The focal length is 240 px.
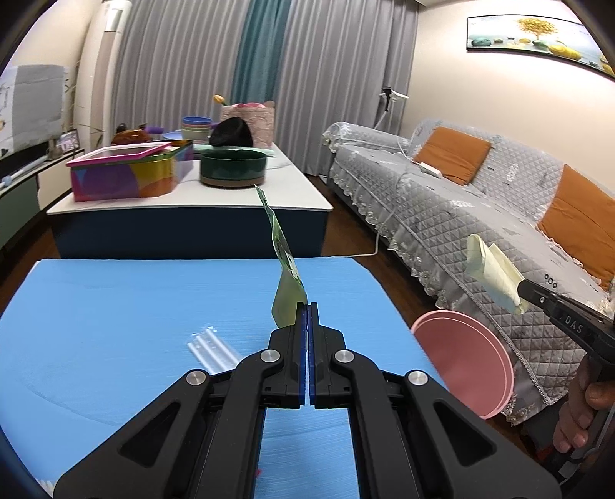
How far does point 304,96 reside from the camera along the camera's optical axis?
6.015 feet

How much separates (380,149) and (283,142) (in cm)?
89.4

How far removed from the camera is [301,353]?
0.276 ft

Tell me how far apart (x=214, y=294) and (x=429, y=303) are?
0.852 m

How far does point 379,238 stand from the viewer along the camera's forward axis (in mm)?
1289

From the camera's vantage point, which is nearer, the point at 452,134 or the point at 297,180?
the point at 297,180

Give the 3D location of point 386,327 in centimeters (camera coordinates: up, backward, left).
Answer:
(-11.4, -32.0, -11.5)

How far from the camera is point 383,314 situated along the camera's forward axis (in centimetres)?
34.3

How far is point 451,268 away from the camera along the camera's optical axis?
27.69 inches

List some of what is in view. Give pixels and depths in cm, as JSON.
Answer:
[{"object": "dark green bowl", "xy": [233, 167], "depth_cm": 40.4}, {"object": "blue table", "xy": [115, 299], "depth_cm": 26.1}, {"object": "low white-topped table", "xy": [185, 200], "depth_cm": 35.0}, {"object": "paper", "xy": [492, 273], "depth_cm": 17.1}, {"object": "colourful tin", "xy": [123, 173], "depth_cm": 30.2}, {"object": "pink bin", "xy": [465, 357], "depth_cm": 40.3}]

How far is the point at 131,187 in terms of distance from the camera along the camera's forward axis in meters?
0.320

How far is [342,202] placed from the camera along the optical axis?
68.27 inches

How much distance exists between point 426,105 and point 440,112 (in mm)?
227

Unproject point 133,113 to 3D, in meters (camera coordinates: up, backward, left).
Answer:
(1.249, -1.435, 1.586)

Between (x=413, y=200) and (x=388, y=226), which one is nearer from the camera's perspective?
(x=413, y=200)

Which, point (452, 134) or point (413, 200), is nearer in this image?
point (413, 200)

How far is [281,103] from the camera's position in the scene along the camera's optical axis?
1825 millimetres

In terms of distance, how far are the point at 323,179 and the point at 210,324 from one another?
207.3 cm
